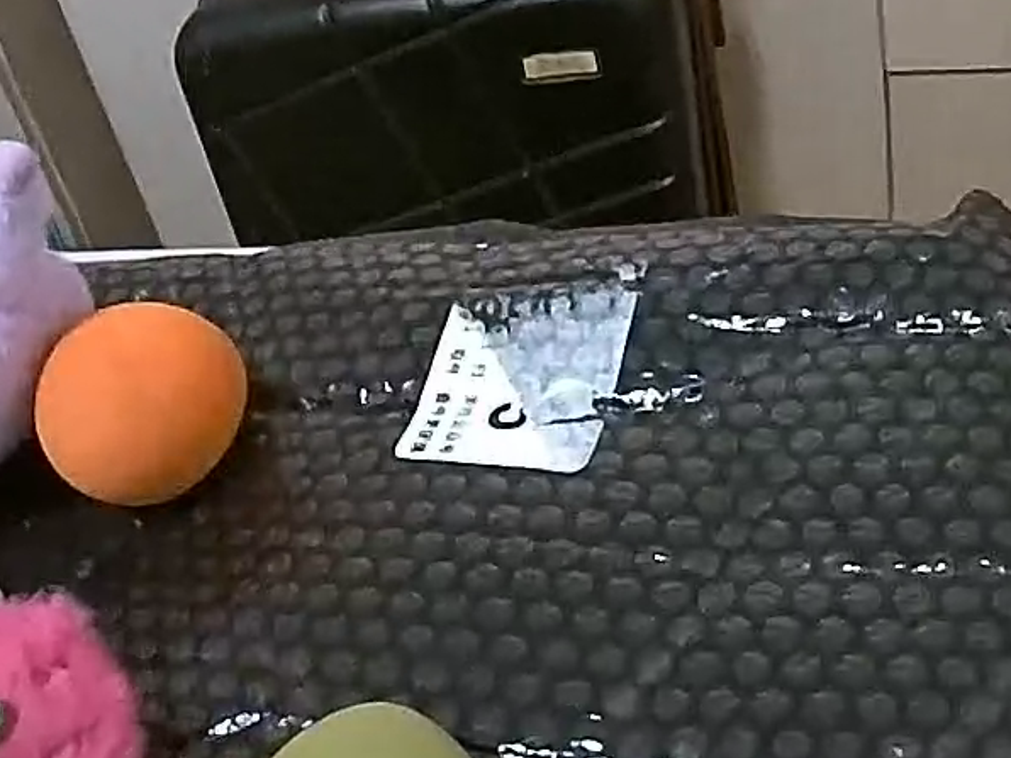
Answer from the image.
1. Where would the orange foam ball land, top or bottom, once the image is given a quarter-turn counterclockwise?
A) top B) bottom
B
2. If you faced the camera, which of your ears, right or left, would be nearer to the orange foam ball?
A) right B) left
A
